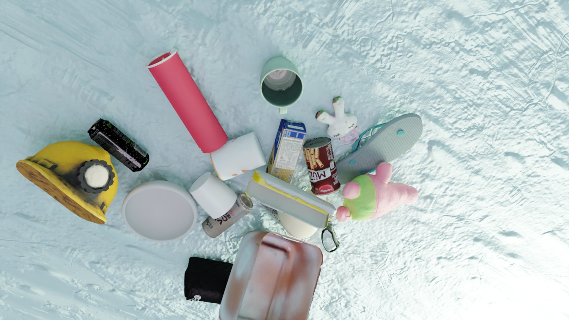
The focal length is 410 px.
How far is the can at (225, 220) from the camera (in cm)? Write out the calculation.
Edge pixels: (204, 232), (250, 198)
Real size parallel to the image plane ≈ 14.4 cm
Apparent size = sqrt((250 - 204)^2 + (232 - 198)^2) = 57 px
Depth = focal length * real size / apparent size = 410 * 14.4 / 57 = 103.6 cm
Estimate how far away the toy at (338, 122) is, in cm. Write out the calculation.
Edge pixels: (332, 101), (358, 138)
Real size parallel to the image plane ≈ 10.2 cm
Apparent size = sqrt((358 - 332)^2 + (138 - 101)^2) = 45 px
Depth = focal length * real size / apparent size = 410 * 10.2 / 45 = 92.9 cm
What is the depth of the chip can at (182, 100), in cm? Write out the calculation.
Edge pixels: (159, 55), (216, 150)
Real size parallel to the image plane ≈ 23.4 cm
Apparent size = sqrt((216 - 159)^2 + (150 - 55)^2) = 111 px
Depth = focal length * real size / apparent size = 410 * 23.4 / 111 = 86.4 cm
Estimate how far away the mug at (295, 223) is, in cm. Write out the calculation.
Edge pixels: (277, 212), (316, 231)
Real size parallel to the image plane ≈ 10.9 cm
Apparent size = sqrt((316 - 277)^2 + (231 - 212)^2) = 43 px
Depth = focal length * real size / apparent size = 410 * 10.9 / 43 = 103.9 cm
